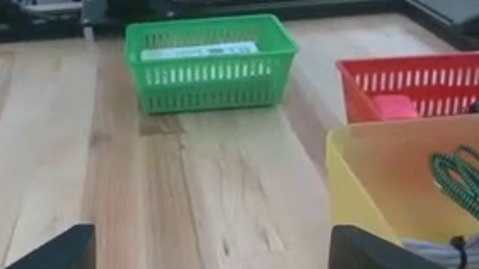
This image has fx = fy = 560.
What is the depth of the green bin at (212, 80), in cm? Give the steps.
True size ~ 13.9 cm
Opposite edges: (131, 69), (291, 58)
Size in pixels = sqrt((291 - 131)**2 + (69 - 58)**2) = 160 px
Depth = focal length * true size / size in pixels = 560 * 13.9 / 160 = 48.6 cm
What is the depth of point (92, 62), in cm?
64.1
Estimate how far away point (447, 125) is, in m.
0.333
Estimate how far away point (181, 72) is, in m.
0.485
